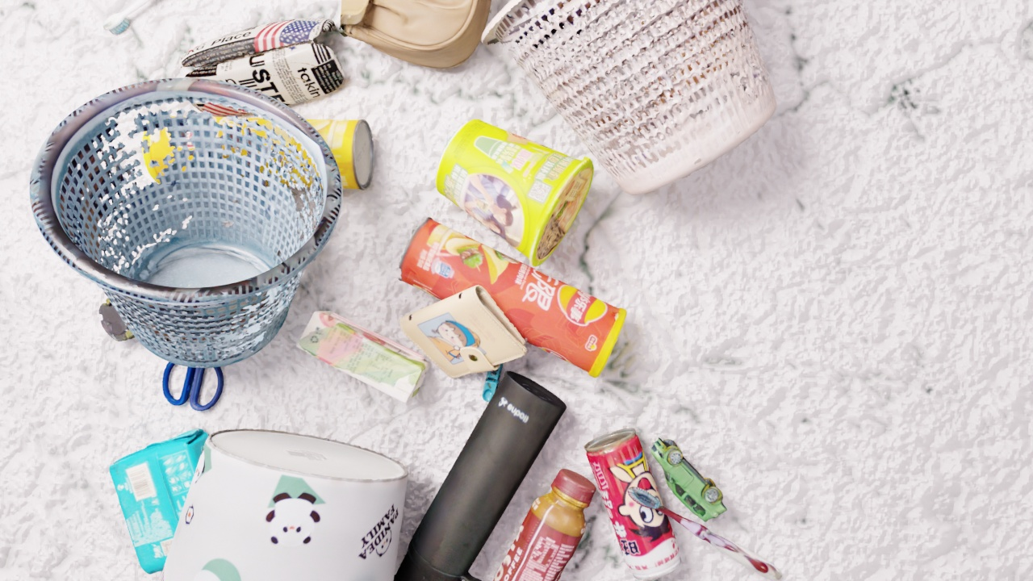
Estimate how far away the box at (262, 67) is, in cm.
74.9
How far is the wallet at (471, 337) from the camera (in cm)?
70.6
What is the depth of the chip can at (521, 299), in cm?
71.3
